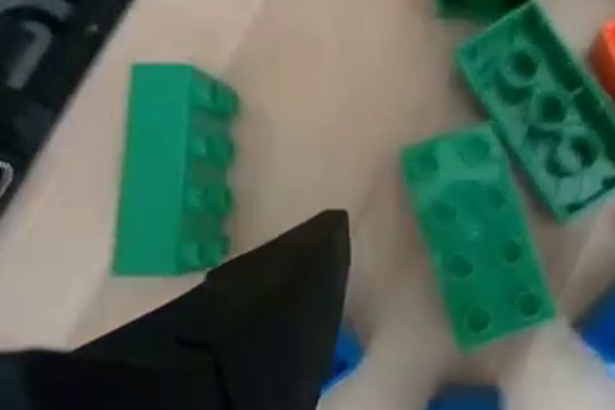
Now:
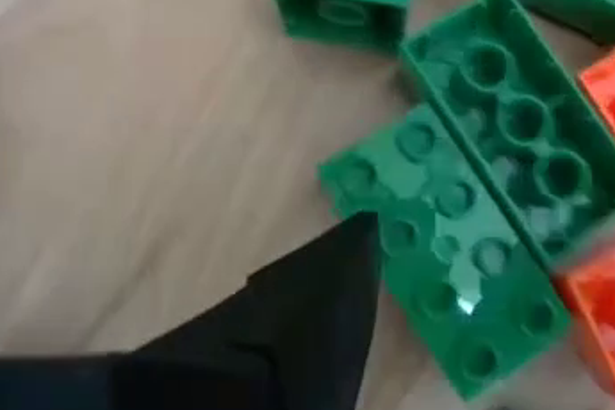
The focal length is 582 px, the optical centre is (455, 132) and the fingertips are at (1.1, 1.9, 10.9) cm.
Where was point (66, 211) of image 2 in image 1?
[310, 169]
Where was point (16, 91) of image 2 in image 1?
[263, 90]
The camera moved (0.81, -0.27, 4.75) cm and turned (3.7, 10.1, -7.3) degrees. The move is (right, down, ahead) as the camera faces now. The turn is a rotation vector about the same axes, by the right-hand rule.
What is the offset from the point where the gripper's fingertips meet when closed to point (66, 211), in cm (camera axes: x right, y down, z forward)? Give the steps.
Same point in image 1: (310, 169)
Lens distortion: small
Without the rotation = (310, 169) rotated by (-3.7, -10.1, 7.3) degrees = (188, 184)
Shift in x = 188 - 66 = 122 px
Pixels from centre = 188 - 455 = -267 px
Depth = (focal length * move right - pixels from centre * move ahead) / shift = (582 * 0.81 - (-267) * 4.75) / 122 = (471.42 - (-1268.25)) / 122 = 1739.67 / 122 = 14.3 cm
Right of the camera ~ -9.7 cm
Down from the camera ~ 2.0 cm
Offset = (right, down, depth) - fingertips = (-9.7, 2.0, 14.3) - (1.1, 1.9, 10.9) = (-10.8, 0.1, 3.4) cm
Between the fingers? no
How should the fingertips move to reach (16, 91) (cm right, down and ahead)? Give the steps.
Same point in image 1: (263, 90)
Lens distortion: small
Without the rotation = (263, 90) rotated by (-3.7, -10.1, 7.3) degrees = (147, 93)
Shift in x = 147 - 16 = 131 px
Pixels from centre = 147 - 455 = -308 px
Depth = (focal length * move right - pixels from centre * move ahead) / shift = (582 * 0.81 - (-308) * 4.75) / 131 = (471.42 - (-1463)) / 131 = 1934.42 / 131 = 14.8 cm
Right of the camera = (x - centre x) * depth / focal length = (16 - 455) * 14.8 / 582 = -11.2 cm
Down from the camera = (y - centre y) * depth / focal length = (91 - 132) * 14.8 / 582 = -1.0 cm
Offset = (right, down, depth) - fingertips = (-11.2, -1.0, 14.8) - (1.1, 1.9, 10.9) = (-12.3, -2.9, 3.9) cm
Between the fingers? no
